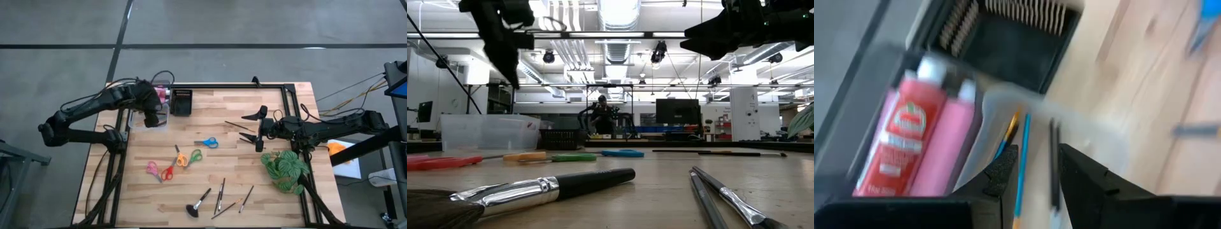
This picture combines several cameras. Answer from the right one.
1. Can you tell me the distance from the gripper's fingers to the red tube @ <899, 137>? Tell me briefly.
About 15.8 centimeters from the red tube @ <899, 137>.
2. I need to center on the pink bottle @ <944, 149>. Shift left or right? Tell me briefly.
Left!
3. Along the approach direction, how far is the pink bottle @ <944, 149> past the fingertips? Tell me briefly.
Approx. 10.2 centimeters.
